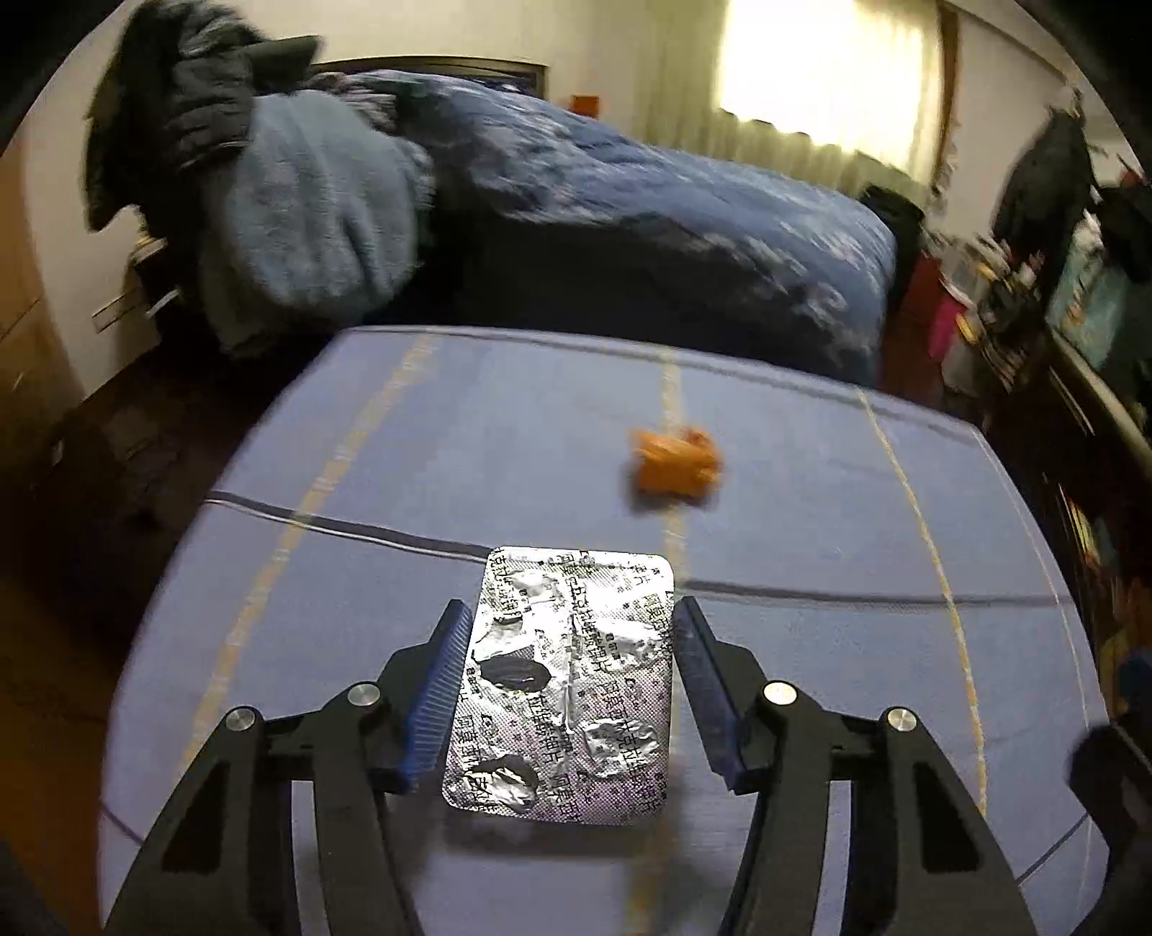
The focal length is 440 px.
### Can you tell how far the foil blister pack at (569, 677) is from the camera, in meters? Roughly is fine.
Somewhere near 0.11 meters.

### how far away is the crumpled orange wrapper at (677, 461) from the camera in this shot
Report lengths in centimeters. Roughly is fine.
That's 19 centimeters.

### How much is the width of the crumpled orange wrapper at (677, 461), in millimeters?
Roughly 26 millimeters.

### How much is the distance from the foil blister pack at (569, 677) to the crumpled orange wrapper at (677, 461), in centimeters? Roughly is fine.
That's roughly 11 centimeters.

